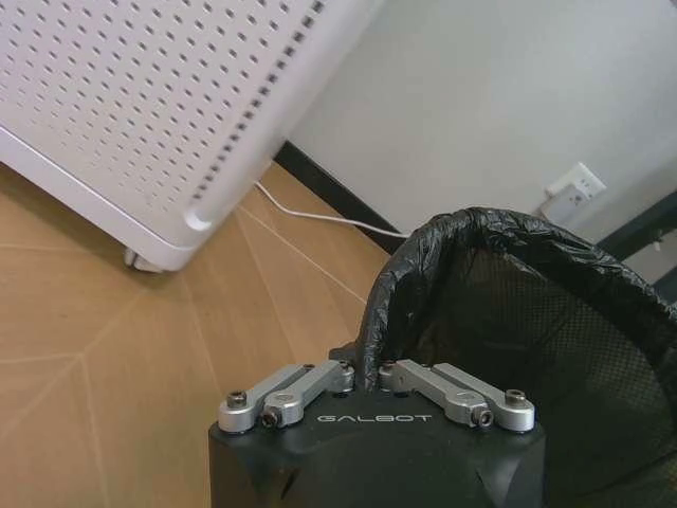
**Question:** what depth is the spot at pixel (508, 363) at
Give it in m.
**Answer:** About 0.270 metres

**Question:** Depth-wise, which is further back, the spot at pixel (620, 253) or the spot at pixel (321, 134)?
**Answer:** The spot at pixel (321, 134)

**Question:** Which one is less deep in the scene, the spot at pixel (582, 62) or the spot at pixel (43, 51)?
**Answer:** The spot at pixel (43, 51)

**Question:** How much distance separates the camera from the spot at pixel (458, 86), in m?
**Answer:** About 0.810 metres

**Question:** Where along the depth axis is the spot at pixel (261, 274), counting from the camera, in m?
**Answer:** About 0.700 metres

**Question:** Not the pixel distance, the real one: how far is the spot at pixel (458, 86) from the spot at pixel (582, 62), in m?
**Answer:** About 0.218 metres

**Question:** how far apart the spot at pixel (43, 51) and the spot at pixel (508, 363)
Give it in m.
**Answer:** About 0.477 metres

